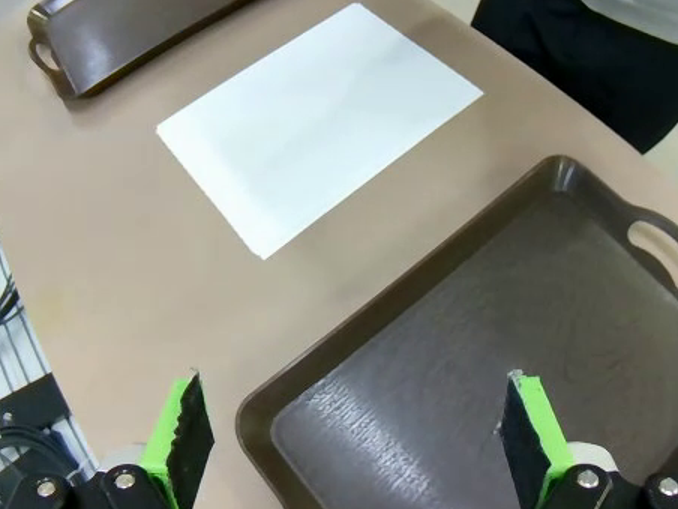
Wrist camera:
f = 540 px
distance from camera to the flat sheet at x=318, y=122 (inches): 21.9
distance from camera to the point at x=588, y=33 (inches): 25.3
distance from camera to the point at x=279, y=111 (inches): 22.4
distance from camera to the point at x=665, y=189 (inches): 18.9
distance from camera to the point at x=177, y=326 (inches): 18.7
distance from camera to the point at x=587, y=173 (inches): 18.4
